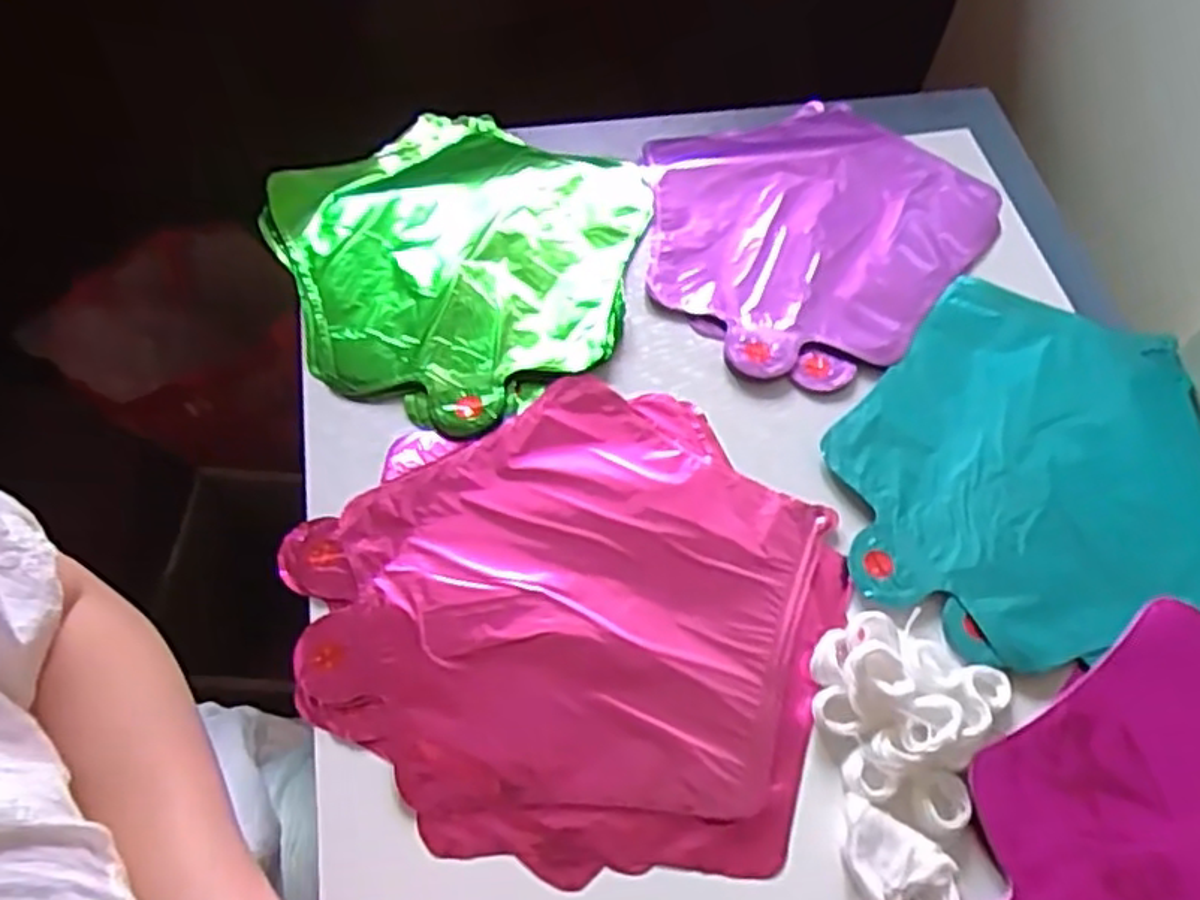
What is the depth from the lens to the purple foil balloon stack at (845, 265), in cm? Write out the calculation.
Edge pixels: (652, 232), (999, 232)
Real size across the view ~ 23.3 cm
Size in pixels = 999 - 652 = 347 px
Focal length ~ 870 px
Depth = focal length * real size / size in pixels = 870 * 23.3 / 347 = 58.4 cm
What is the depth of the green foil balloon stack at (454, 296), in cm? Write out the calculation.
Edge pixels: (259, 219), (652, 219)
Real size across the view ~ 25.2 cm
Size in pixels = 652 - 259 = 393 px
Depth = focal length * real size / size in pixels = 870 * 25.2 / 393 = 55.8 cm
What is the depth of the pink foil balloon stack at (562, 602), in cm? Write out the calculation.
Edge pixels: (277, 566), (847, 569)
Real size across the view ~ 29.0 cm
Size in pixels = sqrt((847 - 277)**2 + (569 - 566)**2) = 570 px
Depth = focal length * real size / size in pixels = 870 * 29.0 / 570 = 44.3 cm
